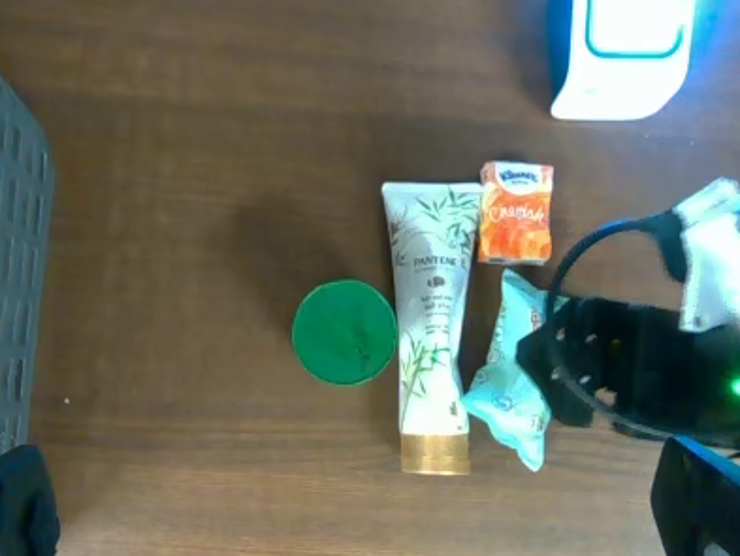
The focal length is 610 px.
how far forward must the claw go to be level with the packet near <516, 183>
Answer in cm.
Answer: 36.7 centimeters.
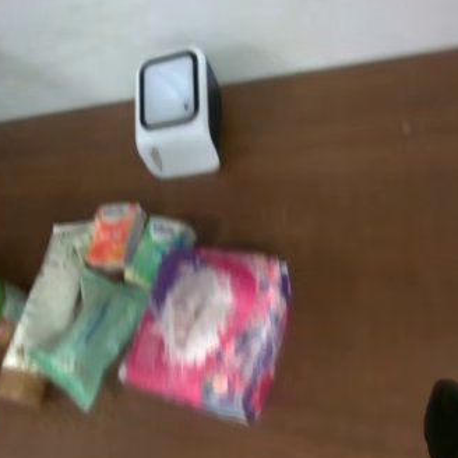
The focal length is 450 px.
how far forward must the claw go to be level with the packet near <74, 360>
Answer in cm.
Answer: 27.4 centimeters.
